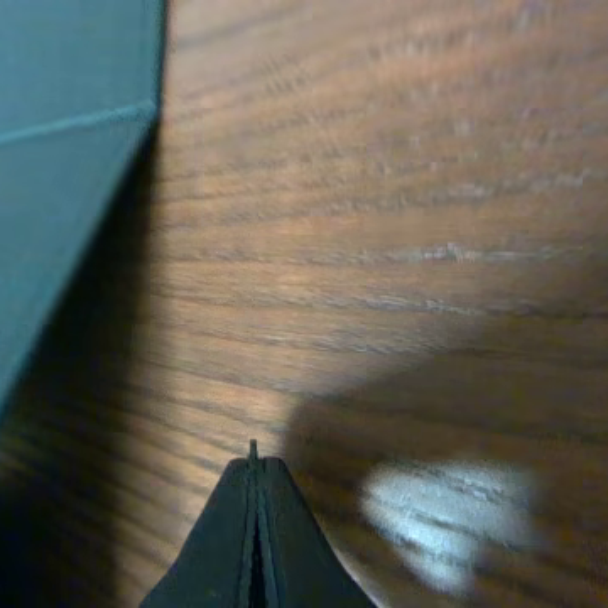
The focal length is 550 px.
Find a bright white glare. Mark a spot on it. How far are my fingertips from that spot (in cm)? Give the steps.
Where the fingertips would meet: pixel (252, 503), depth ≈ 9.5 cm
Bright white glare: pixel (445, 507), depth ≈ 8.2 cm
Forward = object depth − fingertip depth = 8.2 − 9.5 = -1.3 cm
Right of the fingertips ≈ 2.9 cm
Down from the fingertips ≈ -0.4 cm
Straight-line distance = √(forward² + right² + down²) = √((-1.3)² + 2.9² + (-0.4)²) = 3.2 cm
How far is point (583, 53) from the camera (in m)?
0.070
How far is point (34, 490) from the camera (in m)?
0.163
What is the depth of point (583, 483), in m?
0.070
